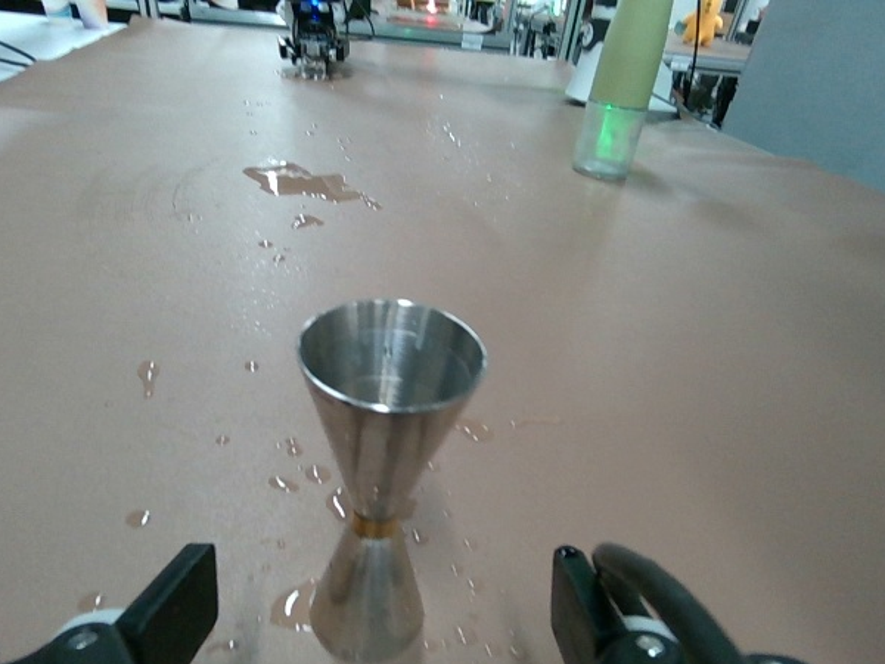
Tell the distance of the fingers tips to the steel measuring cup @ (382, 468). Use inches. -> 1.6 inches from the fingertips.
